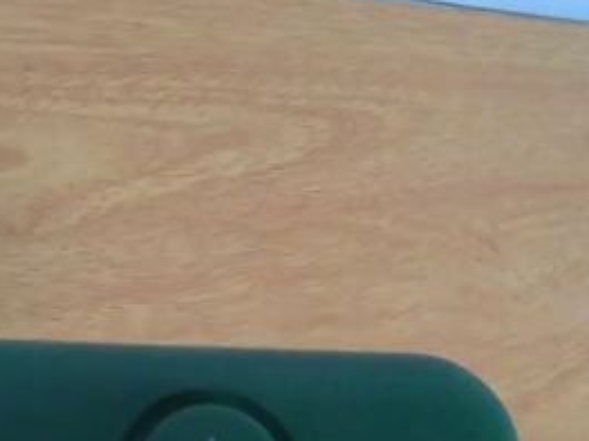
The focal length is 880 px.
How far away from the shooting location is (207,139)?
27.2 centimetres

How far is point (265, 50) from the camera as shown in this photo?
1.015ft

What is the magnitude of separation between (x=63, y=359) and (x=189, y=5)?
0.237 meters

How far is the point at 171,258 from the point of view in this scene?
241 mm

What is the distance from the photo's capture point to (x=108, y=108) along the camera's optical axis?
0.253 m

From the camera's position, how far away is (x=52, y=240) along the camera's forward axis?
0.220 metres

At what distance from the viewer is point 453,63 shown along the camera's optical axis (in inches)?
15.05

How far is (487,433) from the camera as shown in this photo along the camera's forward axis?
3.01 inches

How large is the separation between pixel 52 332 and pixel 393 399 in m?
0.148

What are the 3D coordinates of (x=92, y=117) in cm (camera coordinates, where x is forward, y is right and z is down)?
(24.8, -5.8, -2.9)

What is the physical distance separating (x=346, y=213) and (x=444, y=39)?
4.85 inches

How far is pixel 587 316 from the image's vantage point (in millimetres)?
356

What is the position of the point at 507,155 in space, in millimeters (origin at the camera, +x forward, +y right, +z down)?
(374, 85, -25)

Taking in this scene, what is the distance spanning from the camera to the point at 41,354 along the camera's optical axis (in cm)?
7.4

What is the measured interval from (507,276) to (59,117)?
0.178m

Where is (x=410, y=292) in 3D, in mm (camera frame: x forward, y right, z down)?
(297, 38, 24)

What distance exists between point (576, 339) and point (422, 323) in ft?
0.270
